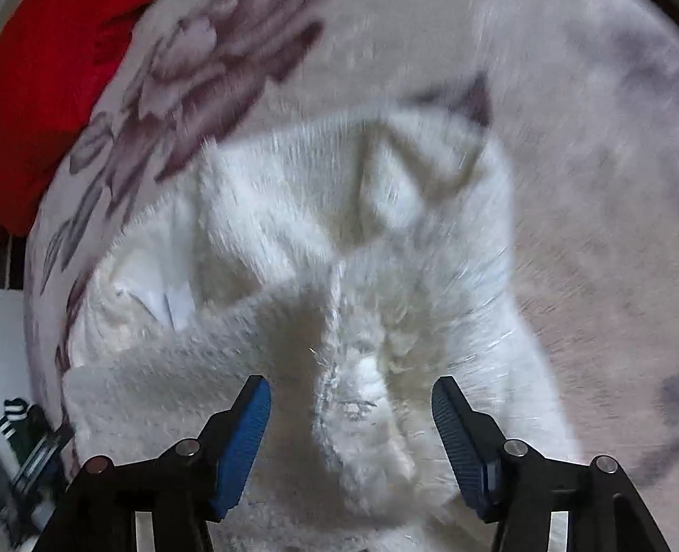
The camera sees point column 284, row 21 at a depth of 0.274 meters.
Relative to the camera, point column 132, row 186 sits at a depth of 0.346 meters.
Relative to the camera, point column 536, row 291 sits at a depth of 0.156 meters.
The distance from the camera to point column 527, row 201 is 0.164 meters.
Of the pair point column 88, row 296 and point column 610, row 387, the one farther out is point column 88, row 296.
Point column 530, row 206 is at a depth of 0.164 meters.
